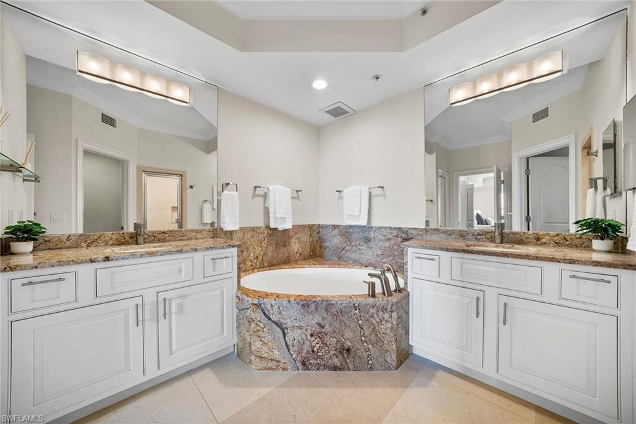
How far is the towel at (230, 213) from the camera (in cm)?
215.7
